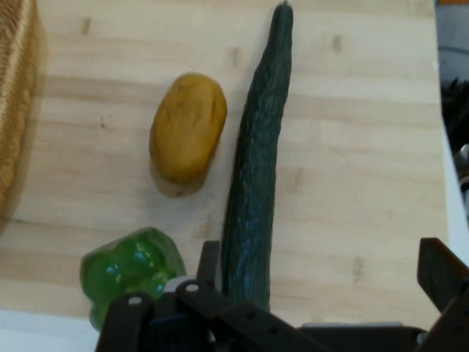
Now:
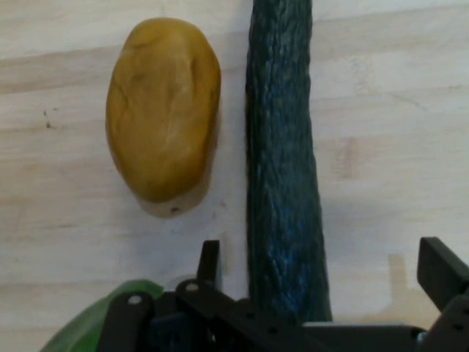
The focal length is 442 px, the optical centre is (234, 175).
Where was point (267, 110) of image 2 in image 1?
[252, 139]
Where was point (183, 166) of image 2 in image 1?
[196, 162]
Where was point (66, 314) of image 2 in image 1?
[92, 251]
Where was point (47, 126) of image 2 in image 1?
[102, 126]
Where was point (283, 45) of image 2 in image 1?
[268, 103]
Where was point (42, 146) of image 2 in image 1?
[95, 138]
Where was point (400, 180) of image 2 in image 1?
[325, 199]
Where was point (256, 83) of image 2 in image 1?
[248, 122]
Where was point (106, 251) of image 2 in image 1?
[128, 213]
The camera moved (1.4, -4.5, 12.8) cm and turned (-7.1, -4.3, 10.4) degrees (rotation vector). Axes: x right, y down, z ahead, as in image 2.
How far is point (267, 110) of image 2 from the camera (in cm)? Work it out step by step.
Same point in image 1: (252, 139)
Lens distortion: small
Without the rotation = (252, 139) rotated by (7.1, 4.3, -10.4) degrees = (274, 77)
Disparity in y = 77 - 110 = -33 px
Pixels from centre = 77 - 175 = -98 px
Depth = (focal length · move down - pixels from centre · move ahead) / disparity = (442 · (-4.5) - (-98) · 12.8) / (-33) = (-1989 - (-1254.4)) / (-33) = -734.6 / (-33) = 22.3 cm
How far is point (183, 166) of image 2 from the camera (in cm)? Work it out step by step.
Same point in image 1: (196, 162)
Lens distortion: small
Without the rotation = (196, 162) rotated by (7.1, 4.3, -10.4) degrees = (222, 111)
Disparity in y = 111 - 166 = -55 px
Pixels from centre = 111 - 175 = -64 px
Depth = (focal length · move down - pixels from centre · move ahead) / disparity = (442 · (-4.5) - (-64) · 12.8) / (-55) = (-1989 - (-819.2)) / (-55) = -1169.8 / (-55) = 21.3 cm
